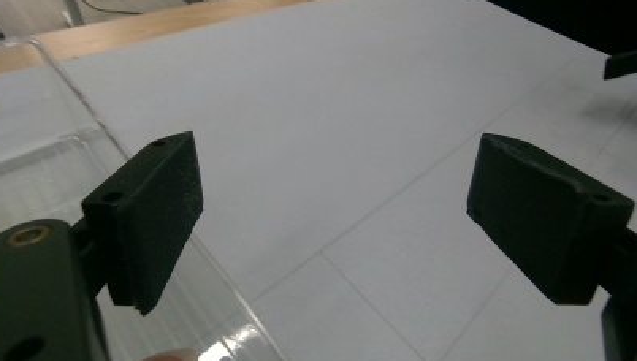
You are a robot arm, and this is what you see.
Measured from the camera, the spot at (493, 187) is 92 mm away.
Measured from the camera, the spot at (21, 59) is 347 mm away.
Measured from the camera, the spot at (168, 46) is 361 mm away.
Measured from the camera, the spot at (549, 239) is 76 mm away.
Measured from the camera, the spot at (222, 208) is 231 mm away.
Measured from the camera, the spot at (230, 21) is 418 mm away.
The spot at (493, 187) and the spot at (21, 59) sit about 453 mm from each other.
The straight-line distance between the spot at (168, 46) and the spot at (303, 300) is 306 mm.
